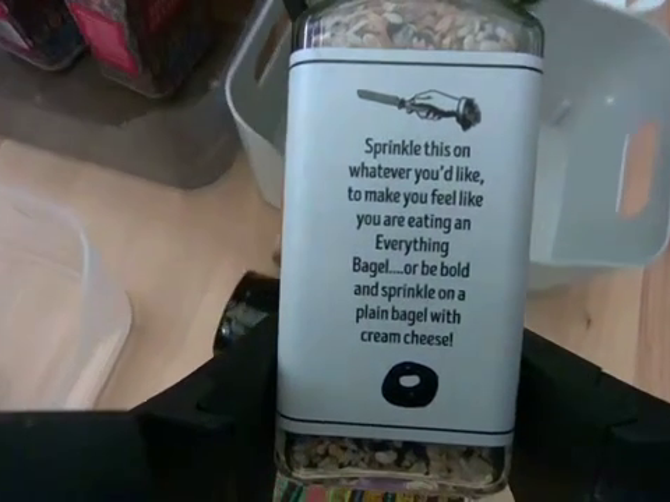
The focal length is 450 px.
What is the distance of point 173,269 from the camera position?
9.28 inches

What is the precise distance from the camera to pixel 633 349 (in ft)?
0.824

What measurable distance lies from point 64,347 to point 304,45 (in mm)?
210

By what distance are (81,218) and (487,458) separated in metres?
0.236

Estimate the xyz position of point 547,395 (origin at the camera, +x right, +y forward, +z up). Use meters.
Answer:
(0.033, 0.071, -0.023)

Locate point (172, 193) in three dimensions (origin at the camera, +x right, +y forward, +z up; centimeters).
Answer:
(-9.0, 24.9, 3.2)

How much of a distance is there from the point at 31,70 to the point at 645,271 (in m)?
0.382

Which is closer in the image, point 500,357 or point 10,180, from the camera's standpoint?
point 500,357

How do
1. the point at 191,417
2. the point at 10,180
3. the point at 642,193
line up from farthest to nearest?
1. the point at 10,180
2. the point at 642,193
3. the point at 191,417

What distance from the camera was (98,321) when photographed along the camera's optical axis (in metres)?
0.223

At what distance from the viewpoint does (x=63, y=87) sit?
0.856ft

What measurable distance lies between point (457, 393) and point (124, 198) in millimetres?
225

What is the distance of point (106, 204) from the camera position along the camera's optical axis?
0.243 meters

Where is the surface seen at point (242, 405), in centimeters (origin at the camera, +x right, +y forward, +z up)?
(-1.3, 6.5, -2.2)

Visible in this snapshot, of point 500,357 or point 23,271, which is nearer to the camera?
point 500,357

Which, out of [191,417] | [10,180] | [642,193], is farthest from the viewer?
[10,180]

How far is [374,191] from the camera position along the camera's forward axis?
70 millimetres

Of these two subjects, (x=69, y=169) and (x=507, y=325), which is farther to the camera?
(x=69, y=169)

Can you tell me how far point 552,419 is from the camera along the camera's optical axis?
0.228ft

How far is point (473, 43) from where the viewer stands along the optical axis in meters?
0.067

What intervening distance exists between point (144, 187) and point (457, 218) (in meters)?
0.220

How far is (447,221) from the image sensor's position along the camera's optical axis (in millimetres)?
70

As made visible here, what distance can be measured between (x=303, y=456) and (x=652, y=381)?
0.250 m
